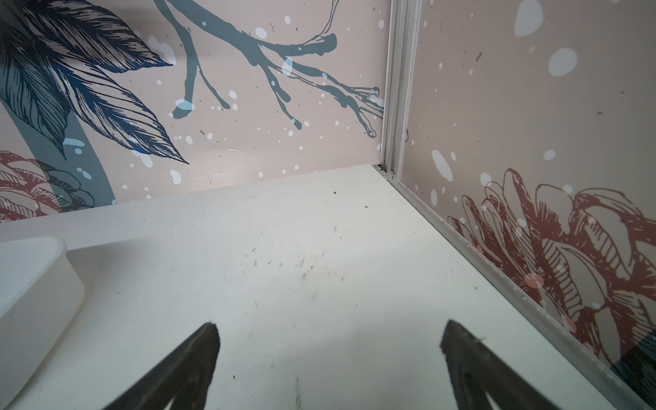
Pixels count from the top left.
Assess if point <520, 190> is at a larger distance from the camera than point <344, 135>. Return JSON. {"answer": false}
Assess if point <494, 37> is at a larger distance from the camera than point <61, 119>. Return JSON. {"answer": false}
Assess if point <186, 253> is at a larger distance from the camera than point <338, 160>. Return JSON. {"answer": false}
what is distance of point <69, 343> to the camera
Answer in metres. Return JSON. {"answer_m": 0.216}
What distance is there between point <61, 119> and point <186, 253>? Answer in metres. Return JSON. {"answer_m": 0.332}
